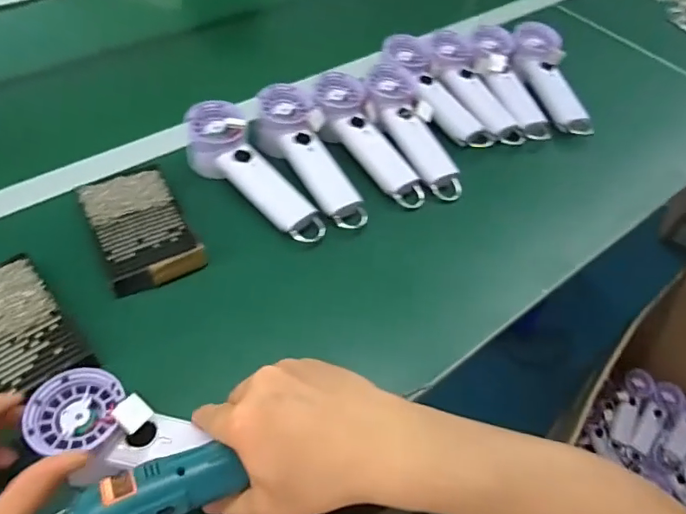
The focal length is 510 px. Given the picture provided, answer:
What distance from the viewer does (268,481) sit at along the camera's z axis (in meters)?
0.291

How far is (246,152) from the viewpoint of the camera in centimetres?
55.0

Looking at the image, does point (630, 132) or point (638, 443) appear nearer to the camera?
point (630, 132)

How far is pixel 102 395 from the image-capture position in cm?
36.6

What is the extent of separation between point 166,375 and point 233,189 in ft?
0.690

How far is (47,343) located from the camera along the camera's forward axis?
425 mm

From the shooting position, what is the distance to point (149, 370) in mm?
524

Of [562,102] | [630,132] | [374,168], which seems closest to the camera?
[374,168]

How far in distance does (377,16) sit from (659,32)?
592mm

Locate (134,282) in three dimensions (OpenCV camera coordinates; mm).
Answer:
(-192, 24, 467)

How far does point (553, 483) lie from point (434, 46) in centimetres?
57.2

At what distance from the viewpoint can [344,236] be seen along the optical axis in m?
0.547

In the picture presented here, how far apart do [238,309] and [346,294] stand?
0.120 metres

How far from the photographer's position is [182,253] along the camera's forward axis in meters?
0.483

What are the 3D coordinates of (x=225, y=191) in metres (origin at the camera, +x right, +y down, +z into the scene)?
(-0.128, -0.071, 0.551)

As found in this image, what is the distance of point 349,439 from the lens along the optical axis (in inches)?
10.97

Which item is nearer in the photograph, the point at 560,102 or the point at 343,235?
the point at 343,235

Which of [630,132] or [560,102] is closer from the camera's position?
[560,102]

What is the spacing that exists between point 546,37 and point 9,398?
2.498 feet

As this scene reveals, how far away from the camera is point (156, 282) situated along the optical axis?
471mm

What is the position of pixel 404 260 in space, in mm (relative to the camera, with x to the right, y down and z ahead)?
(72, 4, 585)

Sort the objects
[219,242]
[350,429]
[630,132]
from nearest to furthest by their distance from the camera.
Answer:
[350,429] → [219,242] → [630,132]

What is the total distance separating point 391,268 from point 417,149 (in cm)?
14.5
